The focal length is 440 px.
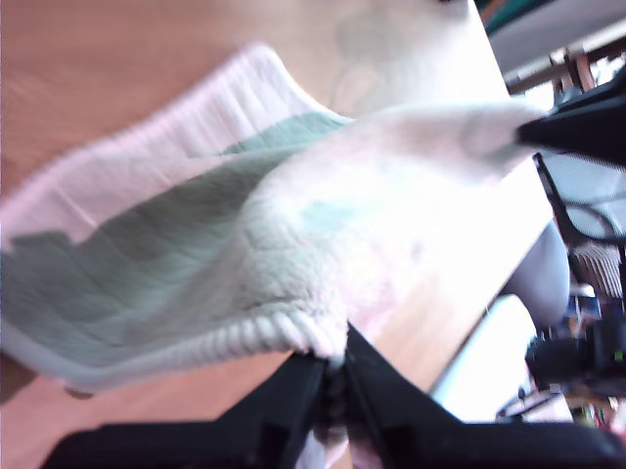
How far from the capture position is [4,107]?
21.6 cm

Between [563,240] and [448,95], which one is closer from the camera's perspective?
[448,95]

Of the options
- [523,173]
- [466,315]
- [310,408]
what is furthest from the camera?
[523,173]

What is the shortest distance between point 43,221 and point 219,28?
0.190 m

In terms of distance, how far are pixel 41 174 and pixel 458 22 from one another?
59.3 cm

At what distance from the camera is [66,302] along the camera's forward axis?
21.5 cm

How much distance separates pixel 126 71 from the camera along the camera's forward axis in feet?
0.872

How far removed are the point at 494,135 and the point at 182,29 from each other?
0.216 m

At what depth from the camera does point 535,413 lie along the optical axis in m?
0.510

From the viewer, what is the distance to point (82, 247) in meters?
0.227

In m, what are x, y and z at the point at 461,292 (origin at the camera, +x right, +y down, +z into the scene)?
(0.154, 0.058, 0.484)

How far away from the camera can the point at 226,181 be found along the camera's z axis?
0.953 ft

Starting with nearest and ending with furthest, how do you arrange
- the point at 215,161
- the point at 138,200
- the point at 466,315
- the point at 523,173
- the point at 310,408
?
the point at 310,408, the point at 138,200, the point at 215,161, the point at 466,315, the point at 523,173

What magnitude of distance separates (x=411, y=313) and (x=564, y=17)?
5.551 ft

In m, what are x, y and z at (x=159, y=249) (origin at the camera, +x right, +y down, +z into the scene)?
(-0.090, 0.006, 0.250)

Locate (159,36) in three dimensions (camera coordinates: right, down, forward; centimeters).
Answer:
(-10.3, -13.1, 28.7)

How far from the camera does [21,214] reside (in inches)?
8.34

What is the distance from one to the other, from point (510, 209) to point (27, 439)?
1.962ft

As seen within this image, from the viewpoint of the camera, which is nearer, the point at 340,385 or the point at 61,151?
the point at 340,385

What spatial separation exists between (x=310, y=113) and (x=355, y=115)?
0.062m

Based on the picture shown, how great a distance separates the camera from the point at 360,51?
0.444 m

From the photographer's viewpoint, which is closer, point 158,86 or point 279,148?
point 158,86

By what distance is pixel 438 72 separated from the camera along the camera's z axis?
55.5 centimetres
